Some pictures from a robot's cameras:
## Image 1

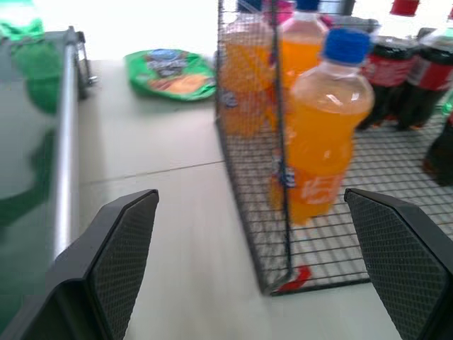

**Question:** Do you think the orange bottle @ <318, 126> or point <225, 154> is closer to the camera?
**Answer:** The orange bottle @ <318, 126> is in front.

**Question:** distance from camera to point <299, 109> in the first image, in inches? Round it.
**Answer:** Around 8 in.

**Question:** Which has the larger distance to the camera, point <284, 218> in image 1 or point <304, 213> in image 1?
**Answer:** It would be point <304, 213> in image 1.

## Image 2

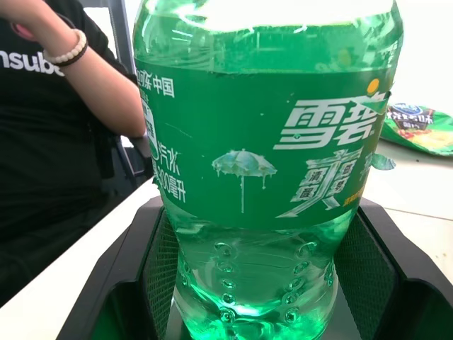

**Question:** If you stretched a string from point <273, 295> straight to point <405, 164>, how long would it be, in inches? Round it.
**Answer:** roughly 15 in

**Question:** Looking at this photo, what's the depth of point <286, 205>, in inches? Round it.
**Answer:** About 2 in from the camera.

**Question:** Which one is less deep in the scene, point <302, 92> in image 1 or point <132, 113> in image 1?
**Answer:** The nearer one is point <302, 92> in image 1.

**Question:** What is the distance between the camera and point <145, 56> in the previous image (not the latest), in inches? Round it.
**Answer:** About 19 in.

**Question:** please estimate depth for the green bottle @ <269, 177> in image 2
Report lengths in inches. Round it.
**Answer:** Somewhere near 2 in.

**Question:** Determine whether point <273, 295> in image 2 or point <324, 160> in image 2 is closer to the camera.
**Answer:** Point <324, 160> in image 2 is closest.

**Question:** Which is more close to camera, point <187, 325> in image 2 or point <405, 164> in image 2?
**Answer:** Point <187, 325> in image 2 is the nearer one.

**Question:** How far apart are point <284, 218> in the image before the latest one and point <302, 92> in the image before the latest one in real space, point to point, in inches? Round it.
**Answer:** Best guess: 4 in.

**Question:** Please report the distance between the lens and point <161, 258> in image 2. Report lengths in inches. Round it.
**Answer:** Depth: 3 in.

